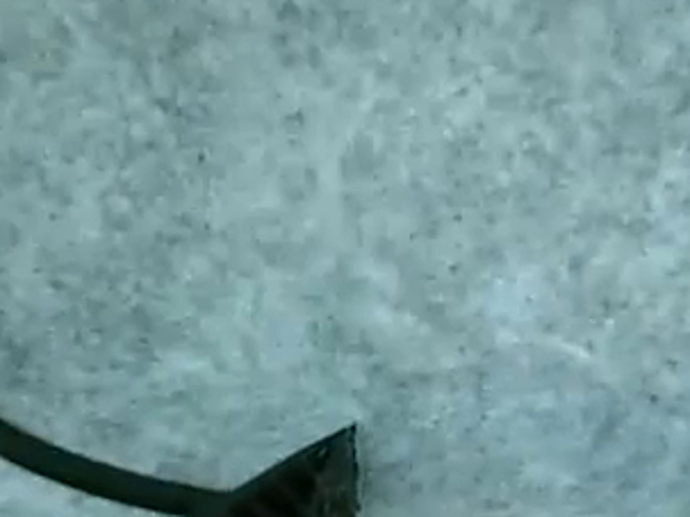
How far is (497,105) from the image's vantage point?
0.111m

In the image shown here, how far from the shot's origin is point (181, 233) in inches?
4.69

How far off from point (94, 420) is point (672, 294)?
0.071m

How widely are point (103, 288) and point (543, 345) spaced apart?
0.169ft

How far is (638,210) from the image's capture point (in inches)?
4.41

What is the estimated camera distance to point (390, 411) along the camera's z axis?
0.122m

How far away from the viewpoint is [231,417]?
0.408 feet

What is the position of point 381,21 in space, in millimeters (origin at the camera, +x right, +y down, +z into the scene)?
(4, -25, 110)

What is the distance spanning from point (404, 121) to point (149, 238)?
0.032 meters

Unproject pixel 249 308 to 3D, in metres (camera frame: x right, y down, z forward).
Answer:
(-0.011, 0.006, 0.121)

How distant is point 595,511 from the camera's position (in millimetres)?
122

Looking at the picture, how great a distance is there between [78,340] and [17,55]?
0.033m

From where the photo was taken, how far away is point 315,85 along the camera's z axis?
4.43 inches

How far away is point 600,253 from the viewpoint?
0.374 ft

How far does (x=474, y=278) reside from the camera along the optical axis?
116 millimetres

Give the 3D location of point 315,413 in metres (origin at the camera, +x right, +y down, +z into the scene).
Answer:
(-0.004, 0.019, 0.123)

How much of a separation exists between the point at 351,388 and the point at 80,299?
0.110ft
